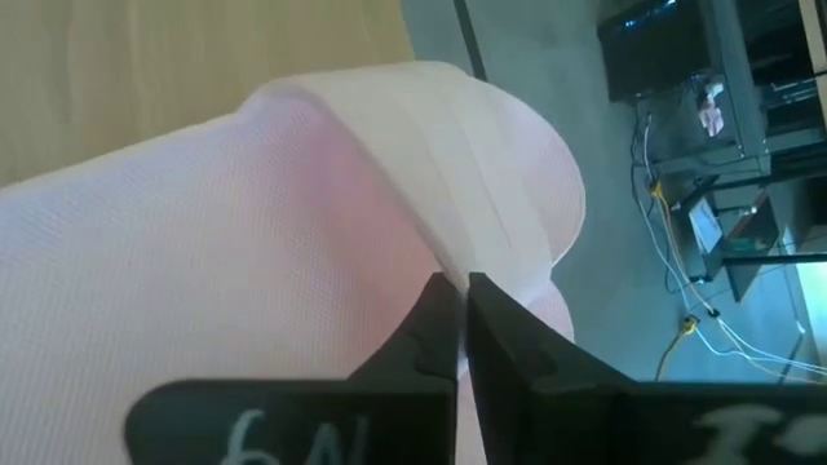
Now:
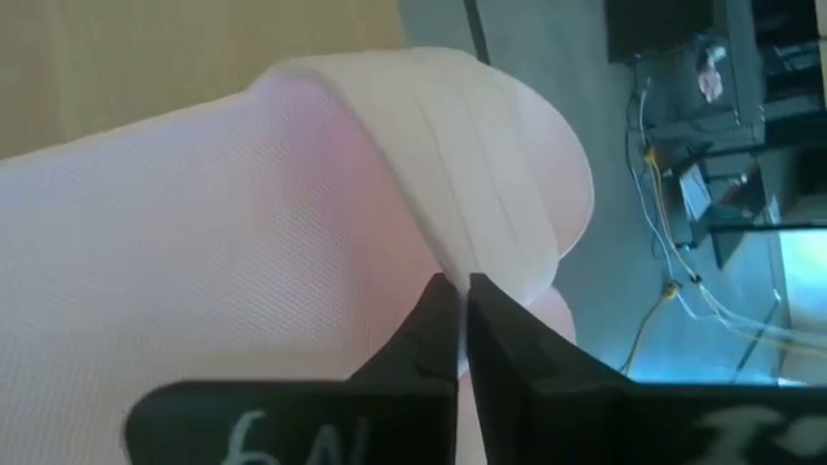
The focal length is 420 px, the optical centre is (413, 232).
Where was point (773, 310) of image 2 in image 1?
[798, 345]
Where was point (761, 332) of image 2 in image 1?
[787, 368]
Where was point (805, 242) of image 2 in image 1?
[821, 272]
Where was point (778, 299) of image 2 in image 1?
[802, 332]
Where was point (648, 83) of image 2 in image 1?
[649, 120]
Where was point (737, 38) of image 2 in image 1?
[733, 75]
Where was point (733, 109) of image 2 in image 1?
[736, 142]
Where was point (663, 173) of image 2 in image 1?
[671, 207]
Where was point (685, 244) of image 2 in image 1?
[699, 278]
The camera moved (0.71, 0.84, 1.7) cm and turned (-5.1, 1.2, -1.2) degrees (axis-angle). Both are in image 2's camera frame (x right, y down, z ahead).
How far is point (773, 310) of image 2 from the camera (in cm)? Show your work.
Same point in image 1: (798, 345)
Lens distortion: small
Corrected for the turn = (798, 345) rotated by (5.1, -1.2, 1.2) degrees = (773, 312)
Disparity in y = 312 - 310 = 2 px, too small to triangulate
Depth by eye ~ 378.6 cm
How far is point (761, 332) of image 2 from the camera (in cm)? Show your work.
Same point in image 1: (787, 368)
Lens distortion: small
Corrected for the turn = (787, 368) rotated by (5.1, -1.2, 1.2) degrees = (760, 333)
Disparity in x = 760 - 761 = -1 px, too small to triangulate
Depth by eye ~ 359.3 cm
